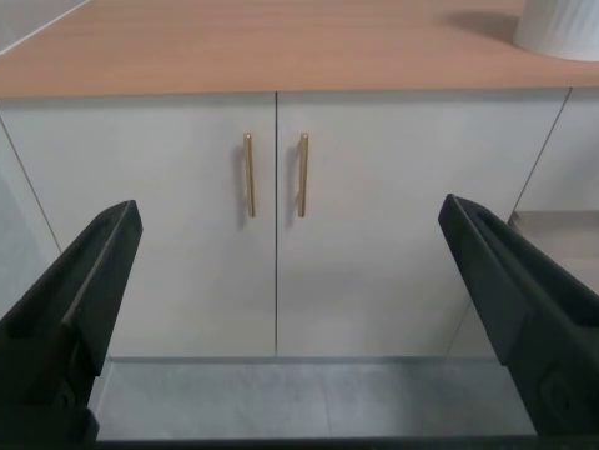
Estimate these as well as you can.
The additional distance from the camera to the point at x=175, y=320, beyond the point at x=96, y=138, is 29.2 cm.
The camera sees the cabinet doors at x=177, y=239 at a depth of 73.1 cm.
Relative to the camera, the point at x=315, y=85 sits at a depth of 56.6 cm.
